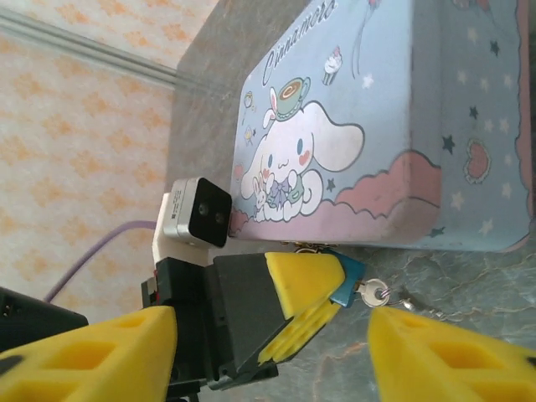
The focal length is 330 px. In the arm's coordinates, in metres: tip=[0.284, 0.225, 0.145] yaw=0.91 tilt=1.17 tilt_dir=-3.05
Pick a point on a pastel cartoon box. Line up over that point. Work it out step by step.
Pastel cartoon box: at (383, 126)
Where the gripper would land: (497, 309)
Gap right in the picture ≈ 0.021 m (as if seen from straight overhead; perspective puts the point's pixel left of the landing spot)
Gap up in the picture ≈ 0.062 m
Picture right, in the arm's axes = (cos(yaw), sin(yaw)) = (cos(0.91), sin(0.91)) = (0.614, 0.790)
Picture up, in the arm's axes = (-sin(yaw), cos(yaw)) = (-0.790, 0.614)
Move = gap right × picture right + gap up × picture up = 0.021 × (0.614, 0.790) + 0.062 × (-0.790, 0.614) = (-0.036, 0.055) m
Goal = tip + move = (0.284, 0.225) + (-0.036, 0.055) = (0.248, 0.280) m
Length of the move = √((-0.036)² + 0.055²) = 0.066 m
Lined up already (within 0.02 m)? 0.066 ≥ 0.02, so no
